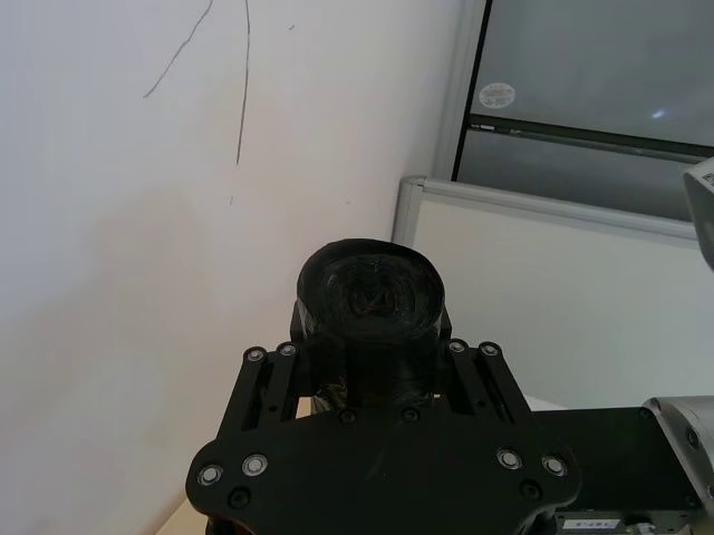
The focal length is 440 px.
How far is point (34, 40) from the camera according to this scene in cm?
14.8

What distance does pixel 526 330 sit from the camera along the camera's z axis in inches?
29.75

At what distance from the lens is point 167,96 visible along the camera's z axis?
210mm

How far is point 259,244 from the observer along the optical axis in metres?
0.343

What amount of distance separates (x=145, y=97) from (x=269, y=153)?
0.392 feet

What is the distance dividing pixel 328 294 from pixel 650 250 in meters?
0.705

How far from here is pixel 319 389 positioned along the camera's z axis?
0.155 m

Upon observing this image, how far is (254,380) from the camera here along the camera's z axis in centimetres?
14.6

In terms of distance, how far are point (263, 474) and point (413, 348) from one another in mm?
57

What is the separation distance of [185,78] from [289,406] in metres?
0.171

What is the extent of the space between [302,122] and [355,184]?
18.3 centimetres

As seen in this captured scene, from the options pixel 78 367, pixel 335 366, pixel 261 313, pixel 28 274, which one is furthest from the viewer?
pixel 261 313

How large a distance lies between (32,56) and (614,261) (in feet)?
2.475

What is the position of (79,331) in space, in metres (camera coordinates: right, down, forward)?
(-0.132, 0.030, 0.208)

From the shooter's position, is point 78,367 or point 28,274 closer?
point 28,274

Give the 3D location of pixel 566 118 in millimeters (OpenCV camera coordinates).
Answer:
(490, -352, 1016)

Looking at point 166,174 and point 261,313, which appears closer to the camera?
point 166,174

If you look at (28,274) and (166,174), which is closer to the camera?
(28,274)

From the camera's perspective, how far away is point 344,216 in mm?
517

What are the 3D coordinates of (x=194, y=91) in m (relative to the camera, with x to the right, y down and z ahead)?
(-0.084, -0.092, 0.226)

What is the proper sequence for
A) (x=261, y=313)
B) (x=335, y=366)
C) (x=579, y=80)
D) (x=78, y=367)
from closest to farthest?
1. (x=335, y=366)
2. (x=78, y=367)
3. (x=261, y=313)
4. (x=579, y=80)

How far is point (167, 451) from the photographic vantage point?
0.299 metres

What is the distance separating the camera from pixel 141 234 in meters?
0.225
